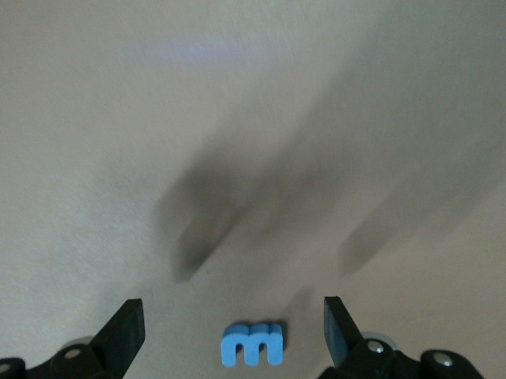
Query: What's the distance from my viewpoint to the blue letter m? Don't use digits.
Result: One hundred seventy-nine millimetres
